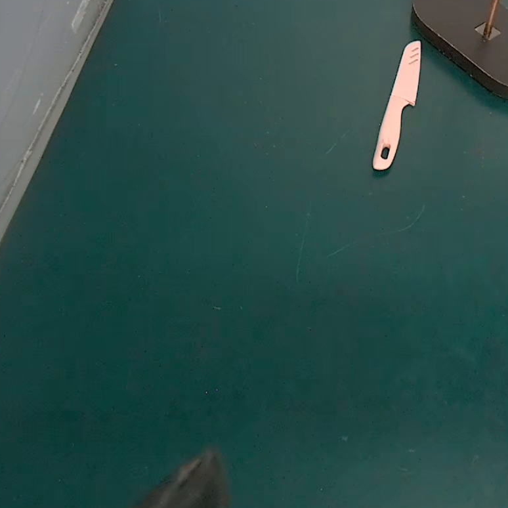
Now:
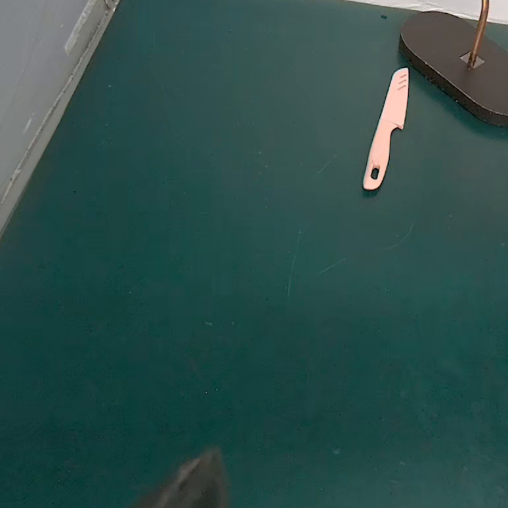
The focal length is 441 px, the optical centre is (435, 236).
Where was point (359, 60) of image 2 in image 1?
[369, 33]
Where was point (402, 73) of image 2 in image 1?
[413, 47]
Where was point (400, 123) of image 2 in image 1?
[411, 99]
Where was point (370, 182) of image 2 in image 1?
[380, 161]
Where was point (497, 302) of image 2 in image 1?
out of view
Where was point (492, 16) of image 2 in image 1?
out of view
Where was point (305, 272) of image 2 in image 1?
[314, 255]
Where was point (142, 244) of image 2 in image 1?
[150, 227]
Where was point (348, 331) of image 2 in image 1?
[357, 316]
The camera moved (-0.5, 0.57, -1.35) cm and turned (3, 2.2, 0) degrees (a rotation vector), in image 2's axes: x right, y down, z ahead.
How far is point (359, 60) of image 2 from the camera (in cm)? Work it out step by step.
Match in image 1: (369, 33)
Lens distortion: small, but non-square pixels can throw off triangulation
Estimated depth ≈ 56.6 cm
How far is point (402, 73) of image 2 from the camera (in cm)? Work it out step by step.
Match in image 1: (413, 47)
Lens distortion: small, but non-square pixels can throw off triangulation
Estimated depth ≈ 55.9 cm
